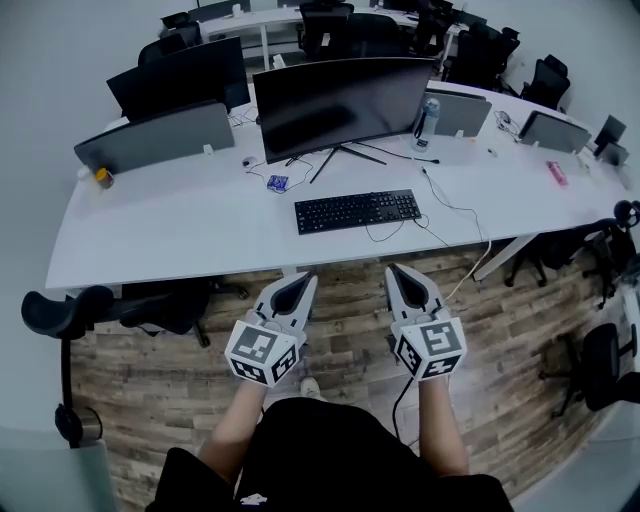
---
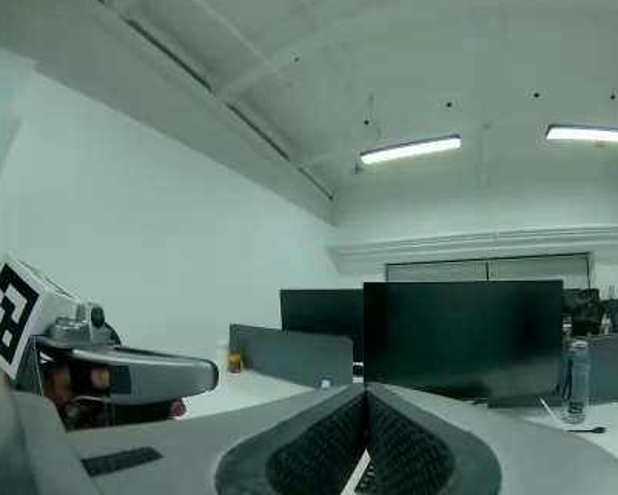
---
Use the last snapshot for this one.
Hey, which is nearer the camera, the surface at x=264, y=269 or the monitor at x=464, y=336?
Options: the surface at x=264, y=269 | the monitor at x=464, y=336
the monitor at x=464, y=336
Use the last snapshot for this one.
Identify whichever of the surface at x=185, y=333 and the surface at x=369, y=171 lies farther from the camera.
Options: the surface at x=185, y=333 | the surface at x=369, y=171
the surface at x=369, y=171
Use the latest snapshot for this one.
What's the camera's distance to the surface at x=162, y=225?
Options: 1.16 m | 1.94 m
1.94 m
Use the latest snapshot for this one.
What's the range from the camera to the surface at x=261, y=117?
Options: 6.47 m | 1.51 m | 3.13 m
3.13 m
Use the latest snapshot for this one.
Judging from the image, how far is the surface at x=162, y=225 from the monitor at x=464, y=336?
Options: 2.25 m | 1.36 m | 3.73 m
2.25 m
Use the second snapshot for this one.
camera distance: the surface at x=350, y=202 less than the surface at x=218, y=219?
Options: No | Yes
No
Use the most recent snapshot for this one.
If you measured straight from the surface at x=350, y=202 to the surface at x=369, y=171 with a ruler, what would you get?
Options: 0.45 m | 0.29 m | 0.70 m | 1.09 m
0.70 m
